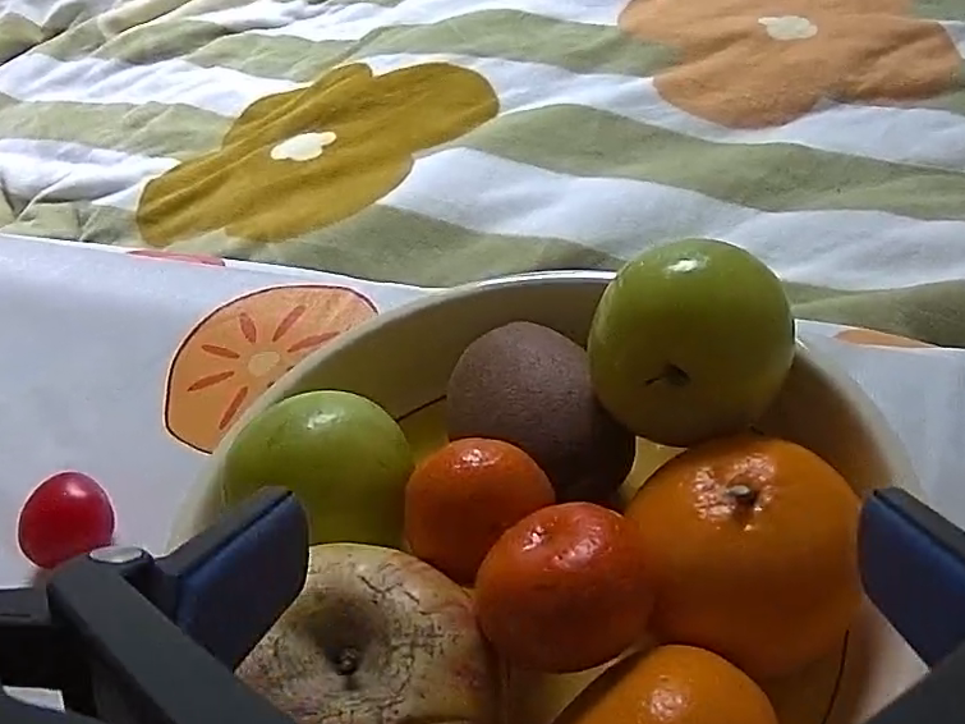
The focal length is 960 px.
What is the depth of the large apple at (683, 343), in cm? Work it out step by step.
Actual size ≈ 5.2 cm
Edges: (591, 369), (790, 313)
Apparent size = √((790 - 591)² + (369 - 313)²) = 207 px
Distance from the camera = focal length × actual size / apparent size = 960 × 5.2 / 207 = 24.1 cm
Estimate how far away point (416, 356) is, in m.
0.29
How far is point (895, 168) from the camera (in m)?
0.64
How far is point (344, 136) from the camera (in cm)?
74.2
